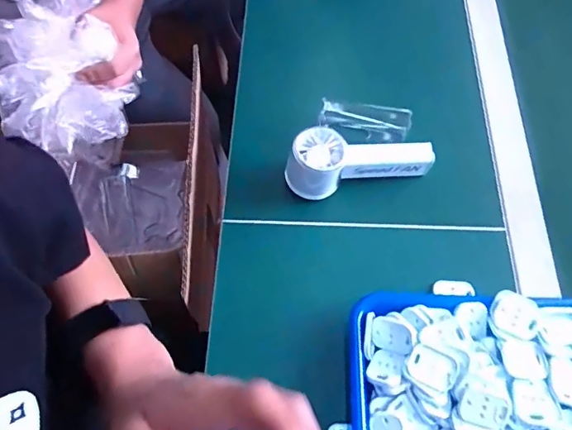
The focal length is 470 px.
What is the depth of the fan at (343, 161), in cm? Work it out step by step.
Opposite edges: (286, 162), (434, 162)
Actual span ~ 15.8 cm
Span in pixels = 434 - 286 = 148 px
Distance from the camera = focal length * actual span / span in pixels = 470 * 15.8 / 148 = 50.2 cm
